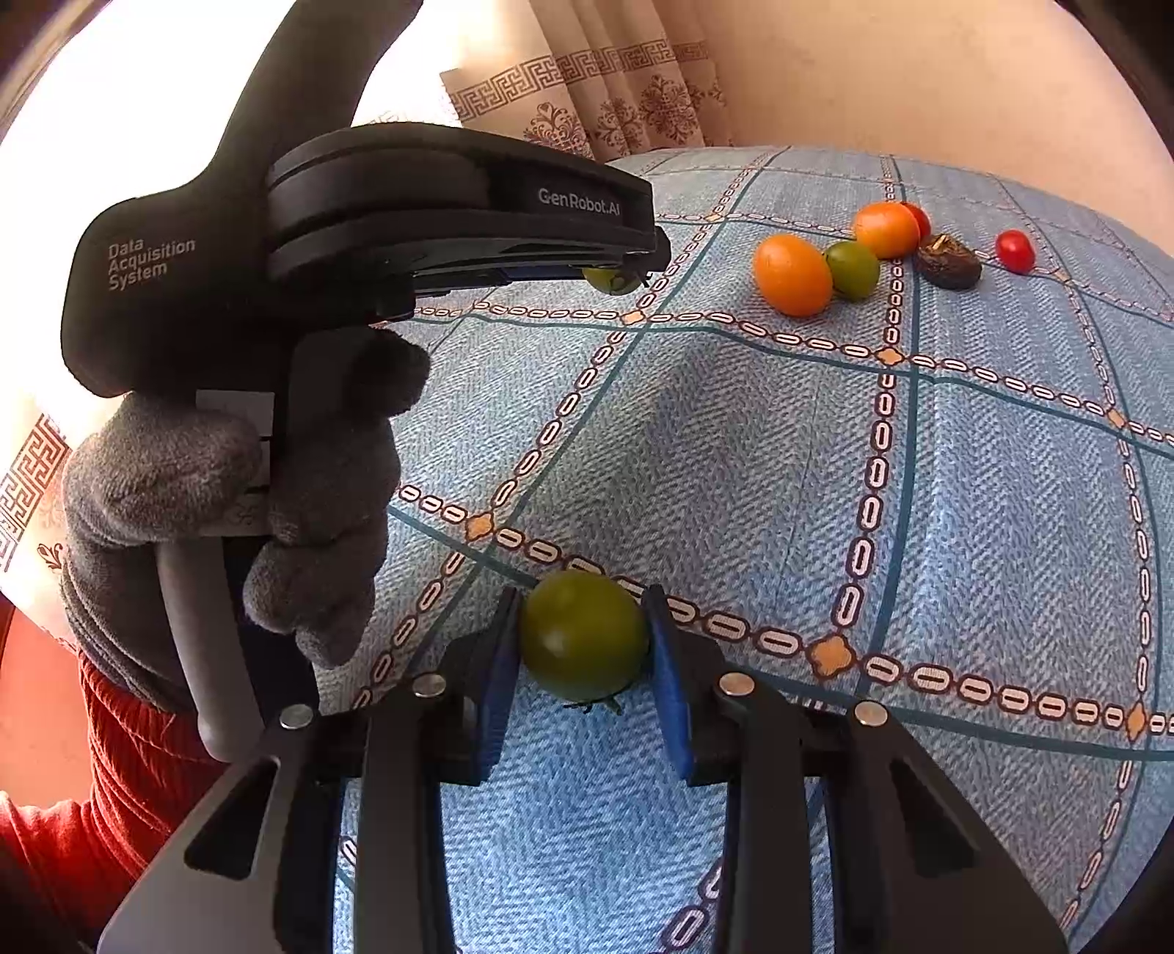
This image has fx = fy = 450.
Operator: Which direction would be a mistaken instruction for sliding from the dark wrinkled fruit located at (935,249) over to the round green fruit located at (580,627) in this image, right or left?
Robot: right
Operator: If a sonar at the camera pinged, whose echo would come back first, the dark wrinkled fruit located at (935,249) or the round green fruit located at (580,627)?
Robot: the round green fruit
Operator: Tap the round green fruit located at (580,627) on its left side, camera view. Does the round green fruit located at (580,627) end up closer or farther, relative to the dark grey glove?
Robot: farther
Operator: Moving the dark grey glove only sideways to close the gap with the dark wrinkled fruit located at (935,249), does it go right or left?
Robot: right
Operator: With +z pointing forward from the camera, does the round green fruit located at (580,627) have the greater z coordinate compared with the dark wrinkled fruit located at (935,249)?
Robot: no
